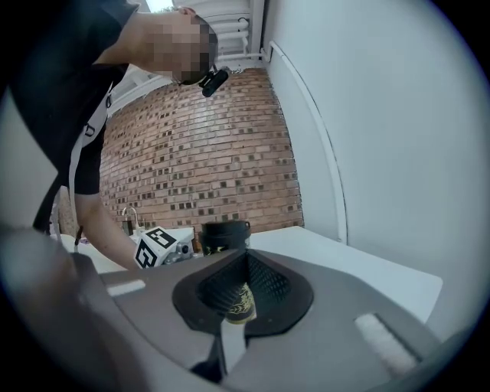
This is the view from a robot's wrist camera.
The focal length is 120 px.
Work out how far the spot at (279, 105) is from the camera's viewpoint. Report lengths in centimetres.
88.4
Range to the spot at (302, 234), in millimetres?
597
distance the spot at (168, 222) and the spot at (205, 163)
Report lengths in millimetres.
550
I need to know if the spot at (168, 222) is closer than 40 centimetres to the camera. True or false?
False
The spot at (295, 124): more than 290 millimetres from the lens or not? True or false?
True
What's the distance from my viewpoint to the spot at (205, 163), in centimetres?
83.1
